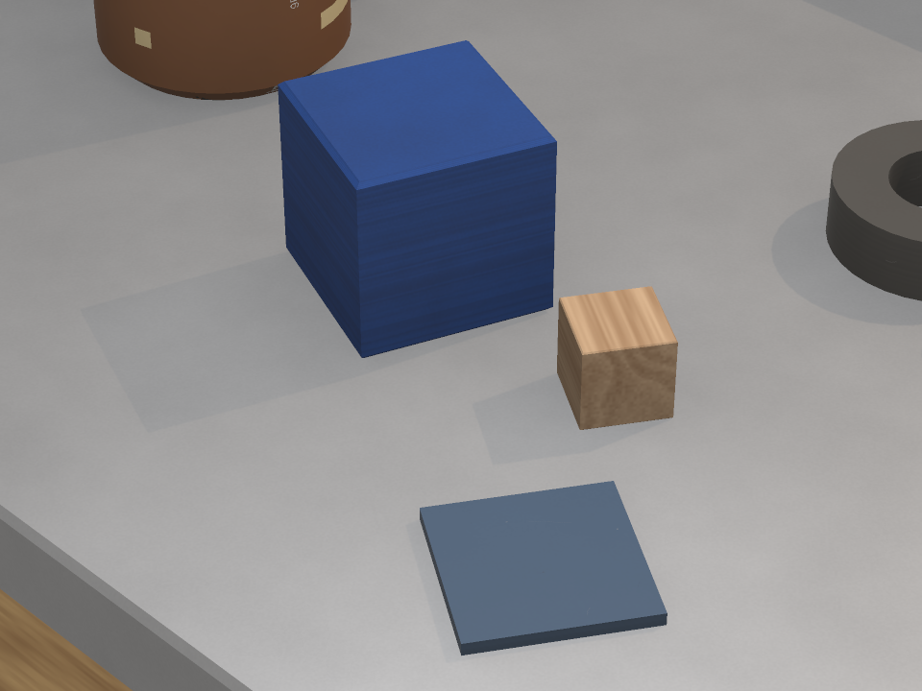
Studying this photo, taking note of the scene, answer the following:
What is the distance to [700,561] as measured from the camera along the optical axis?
60.7 cm

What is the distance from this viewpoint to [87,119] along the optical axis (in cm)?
76.5

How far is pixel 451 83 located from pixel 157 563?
0.155 metres

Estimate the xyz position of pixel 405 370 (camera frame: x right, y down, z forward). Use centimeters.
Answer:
(-1.4, 0.7, 66.7)

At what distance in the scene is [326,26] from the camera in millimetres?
772

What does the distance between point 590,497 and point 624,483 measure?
0.045 ft

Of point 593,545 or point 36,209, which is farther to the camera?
point 36,209

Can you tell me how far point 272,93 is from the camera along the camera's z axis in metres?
0.777

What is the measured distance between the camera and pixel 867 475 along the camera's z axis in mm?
633

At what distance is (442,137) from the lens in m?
0.654

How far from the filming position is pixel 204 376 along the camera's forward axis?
665 millimetres

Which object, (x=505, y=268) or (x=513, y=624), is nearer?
(x=513, y=624)

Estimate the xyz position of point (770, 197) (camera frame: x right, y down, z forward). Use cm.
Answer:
(8.8, -4.2, 73.2)

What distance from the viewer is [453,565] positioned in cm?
60.1

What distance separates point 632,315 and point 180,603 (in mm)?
137

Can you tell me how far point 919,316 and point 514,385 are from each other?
0.113 m

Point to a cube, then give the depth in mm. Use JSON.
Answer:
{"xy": [617, 357], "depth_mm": 635}

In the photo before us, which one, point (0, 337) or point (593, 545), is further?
point (0, 337)
